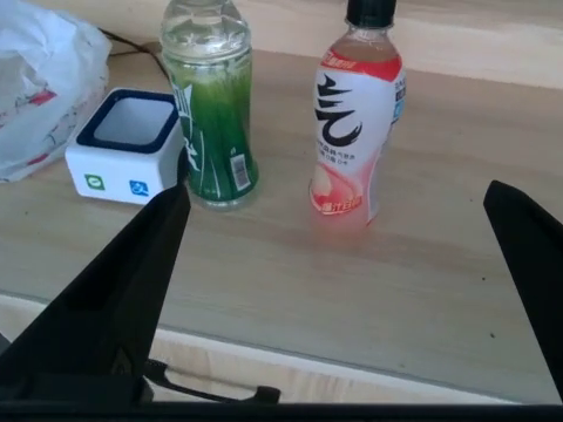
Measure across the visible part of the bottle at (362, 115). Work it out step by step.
Physical size ≈ 6.1 cm
Edge pixels: (314, 113), (399, 117)
Size in the image = sqrt((399 - 314)^2 + (117 - 113)^2) = 85 px
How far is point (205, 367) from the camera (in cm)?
34.6
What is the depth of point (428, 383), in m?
0.29
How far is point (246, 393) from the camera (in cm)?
36.2
